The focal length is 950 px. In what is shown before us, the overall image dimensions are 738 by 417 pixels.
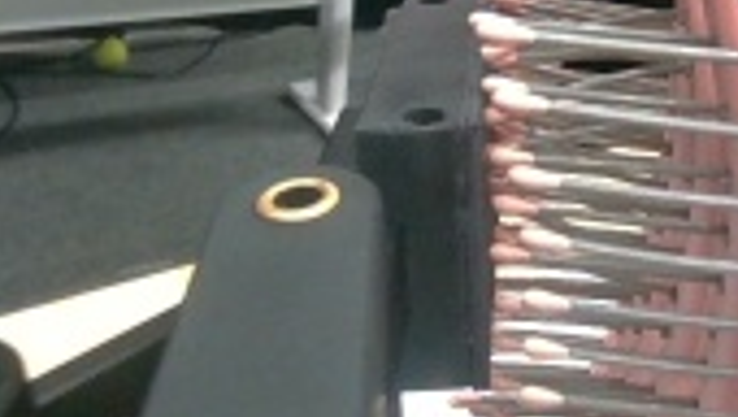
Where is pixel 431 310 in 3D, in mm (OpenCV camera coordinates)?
(6, 9, 87)

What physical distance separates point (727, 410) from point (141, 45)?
2.151 m

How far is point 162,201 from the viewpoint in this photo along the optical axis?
1674 millimetres

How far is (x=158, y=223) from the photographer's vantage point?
5.338 feet

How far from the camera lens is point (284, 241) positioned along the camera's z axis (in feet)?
0.245

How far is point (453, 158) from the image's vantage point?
0.083m

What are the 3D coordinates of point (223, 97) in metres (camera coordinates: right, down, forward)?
(-0.280, -0.227, 1.985)

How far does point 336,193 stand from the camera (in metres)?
0.080

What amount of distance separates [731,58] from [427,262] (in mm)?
32

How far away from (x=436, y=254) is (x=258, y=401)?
0.029 m

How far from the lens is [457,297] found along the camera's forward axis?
86mm

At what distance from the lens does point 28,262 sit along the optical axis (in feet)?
4.999

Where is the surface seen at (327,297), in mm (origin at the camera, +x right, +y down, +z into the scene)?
(-2, 6, 68)

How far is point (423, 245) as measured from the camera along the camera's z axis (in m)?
0.085

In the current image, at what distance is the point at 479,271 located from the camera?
0.281 ft
